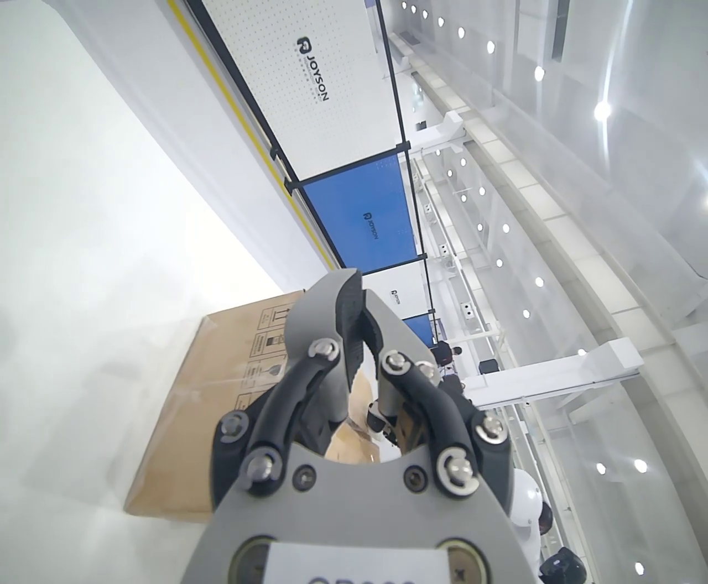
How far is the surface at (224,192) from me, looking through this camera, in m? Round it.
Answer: Approximately 1.44m.
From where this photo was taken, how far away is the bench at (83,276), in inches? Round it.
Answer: 10in from the camera.
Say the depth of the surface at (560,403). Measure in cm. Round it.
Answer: I'd estimate 828cm.
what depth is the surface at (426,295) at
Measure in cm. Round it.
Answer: Approximately 396cm.
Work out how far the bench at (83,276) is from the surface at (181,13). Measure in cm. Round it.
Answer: The distance is about 204cm.
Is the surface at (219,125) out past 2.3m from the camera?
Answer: no
